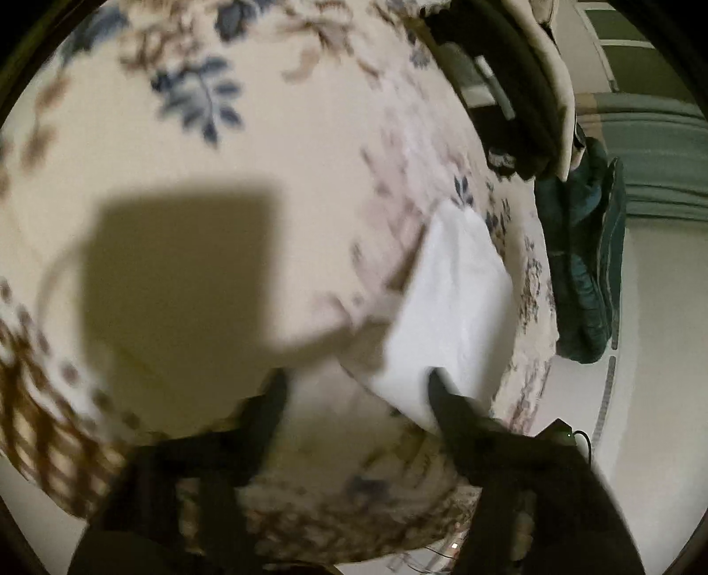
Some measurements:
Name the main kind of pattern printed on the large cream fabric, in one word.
Floral
What is the depth value of the floral bedspread at (266,133)?
around 13.9 cm
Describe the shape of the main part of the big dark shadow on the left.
Roughly rectangular
How far back from the lens is the pale floor at (578,391)?
around 82.4 cm
Find the depth of the point at (267,331).
around 15.3 cm
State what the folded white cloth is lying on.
The folded white cloth is lying on a large cream bedspread.
What's the z-distance of the point at (350,105) from the camera?
around 17.6 cm
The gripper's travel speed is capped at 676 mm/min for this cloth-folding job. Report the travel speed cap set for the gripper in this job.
The gripper's travel speed is capped at 676 mm/min.
